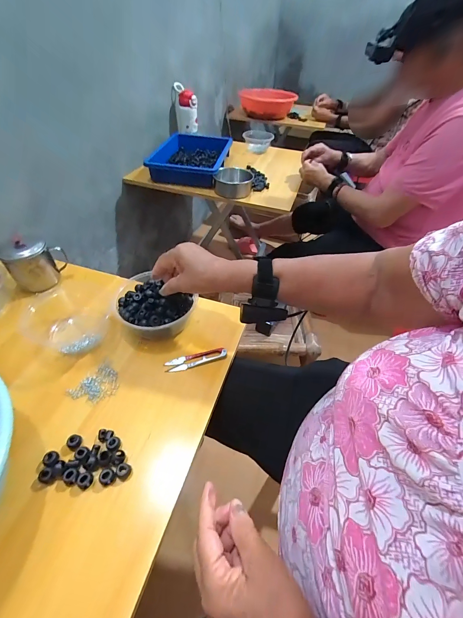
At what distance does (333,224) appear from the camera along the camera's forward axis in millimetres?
1143

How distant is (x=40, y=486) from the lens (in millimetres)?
338

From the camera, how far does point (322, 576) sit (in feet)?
0.76

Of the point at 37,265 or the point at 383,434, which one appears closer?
the point at 383,434

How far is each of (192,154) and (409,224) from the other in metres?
0.83

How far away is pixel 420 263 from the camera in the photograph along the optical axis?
0.873 feet

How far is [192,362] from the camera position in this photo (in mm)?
459

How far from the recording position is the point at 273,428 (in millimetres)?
432

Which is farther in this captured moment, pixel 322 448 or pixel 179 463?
pixel 179 463

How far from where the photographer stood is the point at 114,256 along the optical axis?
3.423 feet

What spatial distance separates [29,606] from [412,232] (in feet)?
3.53

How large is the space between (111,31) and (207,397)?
1409 mm

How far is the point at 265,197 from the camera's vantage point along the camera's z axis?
36.41 inches

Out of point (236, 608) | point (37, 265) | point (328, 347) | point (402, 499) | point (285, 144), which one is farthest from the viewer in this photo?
point (285, 144)

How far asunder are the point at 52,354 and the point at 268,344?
0.55 m

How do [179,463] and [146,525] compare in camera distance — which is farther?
[179,463]

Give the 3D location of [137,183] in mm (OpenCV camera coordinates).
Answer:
(-324, -434, 965)

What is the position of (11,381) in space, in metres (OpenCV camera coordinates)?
(-0.330, 0.109, 0.423)

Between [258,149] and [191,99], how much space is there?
0.33m

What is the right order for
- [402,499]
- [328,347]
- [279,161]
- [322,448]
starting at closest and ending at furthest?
[402,499] → [322,448] → [328,347] → [279,161]

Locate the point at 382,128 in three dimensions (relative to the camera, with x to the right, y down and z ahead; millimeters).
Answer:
(952, -1140, 1744)

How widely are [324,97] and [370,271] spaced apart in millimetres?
1850

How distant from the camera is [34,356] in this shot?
0.45m
